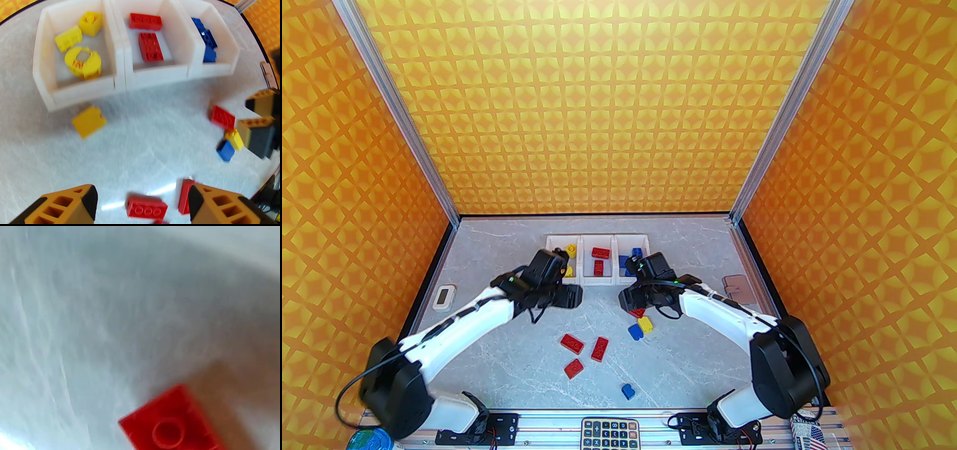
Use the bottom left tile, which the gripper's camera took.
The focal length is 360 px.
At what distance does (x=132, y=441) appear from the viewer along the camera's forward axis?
147 mm

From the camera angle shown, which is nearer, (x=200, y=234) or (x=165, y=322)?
(x=200, y=234)

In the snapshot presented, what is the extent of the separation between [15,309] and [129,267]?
0.065 metres

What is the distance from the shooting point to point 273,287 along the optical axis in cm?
16.0

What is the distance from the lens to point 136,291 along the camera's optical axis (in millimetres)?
172

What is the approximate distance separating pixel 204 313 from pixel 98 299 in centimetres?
5.1

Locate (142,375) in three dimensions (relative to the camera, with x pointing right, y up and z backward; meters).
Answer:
(0.001, -0.018, -0.171)

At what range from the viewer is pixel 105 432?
17.4 centimetres

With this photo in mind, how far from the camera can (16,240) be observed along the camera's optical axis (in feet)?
0.603

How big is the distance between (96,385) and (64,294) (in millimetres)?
48

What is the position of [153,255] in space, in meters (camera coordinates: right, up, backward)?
(0.007, 0.039, -0.170)

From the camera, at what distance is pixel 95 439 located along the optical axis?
0.175 m

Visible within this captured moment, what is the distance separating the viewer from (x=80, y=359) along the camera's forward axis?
176 mm

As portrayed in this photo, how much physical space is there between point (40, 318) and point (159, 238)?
0.072 metres

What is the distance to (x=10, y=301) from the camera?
0.184m

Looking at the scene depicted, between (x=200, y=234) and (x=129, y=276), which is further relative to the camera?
(x=129, y=276)

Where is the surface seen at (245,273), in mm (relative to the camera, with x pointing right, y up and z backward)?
(50, 29, -163)

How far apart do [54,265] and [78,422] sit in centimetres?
8.1

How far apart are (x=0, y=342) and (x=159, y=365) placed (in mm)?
86

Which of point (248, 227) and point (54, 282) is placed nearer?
point (248, 227)

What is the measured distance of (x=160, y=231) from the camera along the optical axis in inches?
6.69
